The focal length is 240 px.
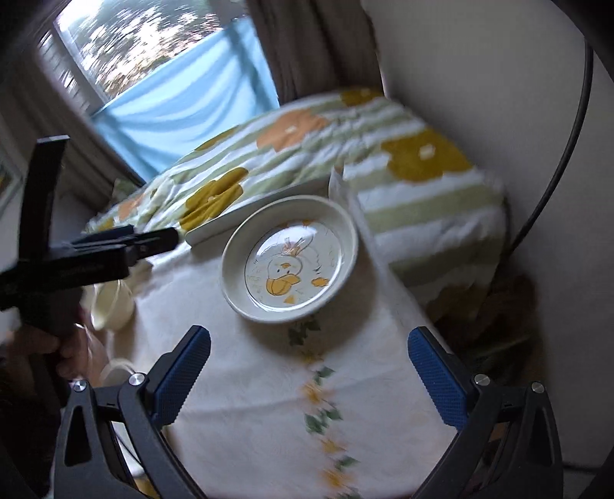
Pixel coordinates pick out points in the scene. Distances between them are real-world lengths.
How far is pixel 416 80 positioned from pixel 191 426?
4.055ft

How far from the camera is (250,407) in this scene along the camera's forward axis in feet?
0.720

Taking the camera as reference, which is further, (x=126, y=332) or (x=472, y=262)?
(x=472, y=262)

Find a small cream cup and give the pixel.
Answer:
[111, 305]

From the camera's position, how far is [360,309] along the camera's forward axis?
24.5cm

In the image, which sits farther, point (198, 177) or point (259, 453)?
point (198, 177)

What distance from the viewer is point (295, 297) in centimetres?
27.3

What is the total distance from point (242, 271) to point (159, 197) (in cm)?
88.8

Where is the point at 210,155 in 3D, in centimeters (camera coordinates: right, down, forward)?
(-45.5, -49.9, 94.8)

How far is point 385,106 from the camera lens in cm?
76.3

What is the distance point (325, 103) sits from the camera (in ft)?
2.861

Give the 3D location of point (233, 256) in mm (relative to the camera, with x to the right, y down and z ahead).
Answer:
(-102, -8, 309)

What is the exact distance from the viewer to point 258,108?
1198 mm

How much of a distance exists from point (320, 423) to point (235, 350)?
0.435ft

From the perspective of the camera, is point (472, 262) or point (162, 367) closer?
point (162, 367)

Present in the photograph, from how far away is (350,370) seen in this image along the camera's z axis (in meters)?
0.215

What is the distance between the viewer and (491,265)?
1.575ft

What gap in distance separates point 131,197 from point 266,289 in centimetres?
137.3
